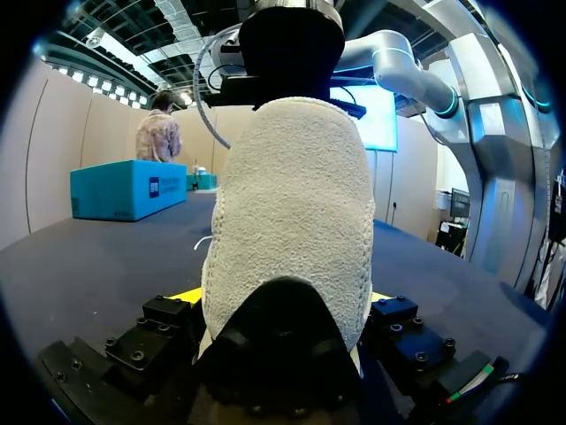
### Tell me the distance from the viewpoint to point 183,165. Round it. Tell me briefly.
Its depth is about 62 cm.

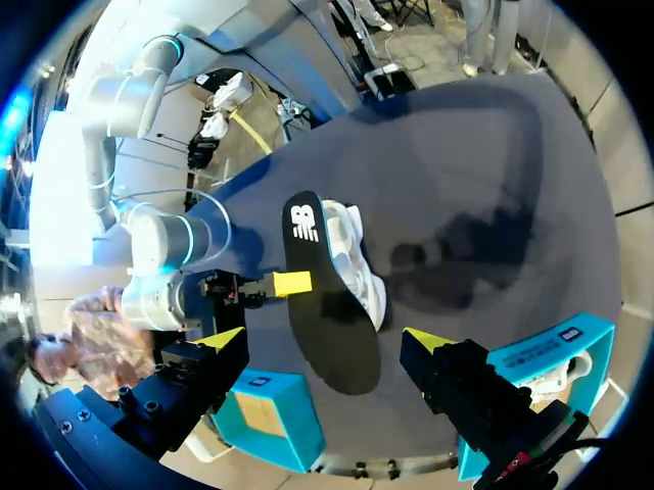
### Tell me the distance from the viewpoint to point 451,381. Round it. Tell me briefly.
Its depth is about 6 cm.

